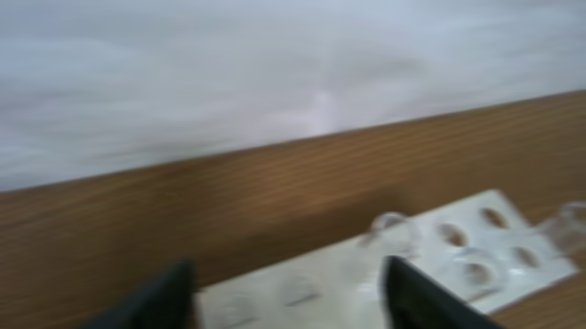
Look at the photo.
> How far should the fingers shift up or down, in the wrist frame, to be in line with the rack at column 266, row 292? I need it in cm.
down: 3 cm
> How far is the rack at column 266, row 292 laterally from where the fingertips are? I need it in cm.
left: 1 cm
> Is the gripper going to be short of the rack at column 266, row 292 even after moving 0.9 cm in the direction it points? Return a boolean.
true
